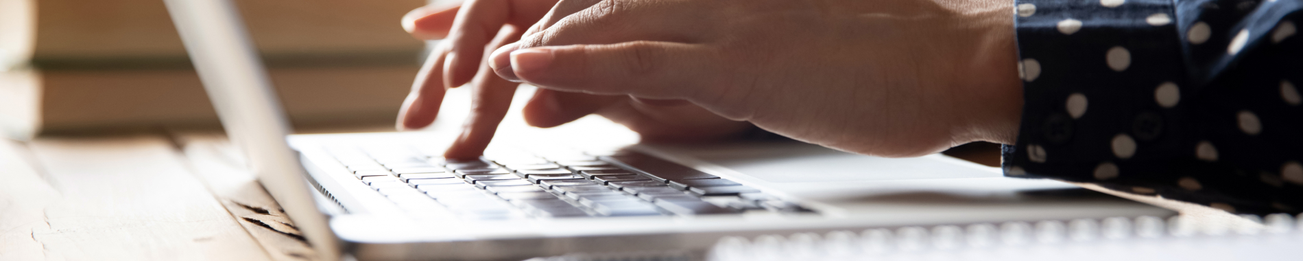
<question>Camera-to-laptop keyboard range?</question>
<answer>30.1 cm</answer>
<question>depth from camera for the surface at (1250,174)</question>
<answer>29.6 cm</answer>
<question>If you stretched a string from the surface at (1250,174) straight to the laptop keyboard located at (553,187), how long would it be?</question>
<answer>19.9 cm</answer>
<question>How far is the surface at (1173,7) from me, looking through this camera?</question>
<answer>30.9 cm</answer>
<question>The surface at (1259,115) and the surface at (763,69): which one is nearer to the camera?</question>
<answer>The surface at (1259,115)</answer>
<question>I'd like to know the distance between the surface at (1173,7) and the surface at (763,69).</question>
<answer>12.3 cm</answer>
